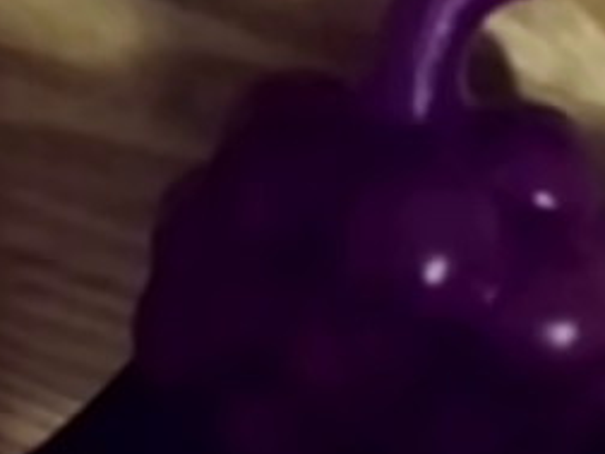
Question: Would pixel <526, 284> be farther from the viewpoint than pixel <6, 313>?
[A] Yes
[B] No
Answer: [B]

Question: Give the depth of pixel <294, 349> relative to the camera.
[A] 0.169 m
[B] 0.060 m
[C] 0.101 m
[D] 0.036 m
Answer: [C]

Question: How far is it from pixel <198, 251> over to pixel <294, 349>?
[A] 0.061 m
[B] 0.017 m
[C] 0.032 m
Answer: [B]

Question: Give the depth of pixel <13, 423> relative to the camera.
[A] 0.324 m
[B] 0.177 m
Answer: [B]

Question: In this picture, how far from the camera is pixel <601, 361>?
[A] 0.103 m
[B] 0.063 m
[C] 0.171 m
Answer: [A]

Question: Report the point-to-point distance between pixel <601, 361> and pixel <526, 284>. I need it in m.
Answer: 0.015 m

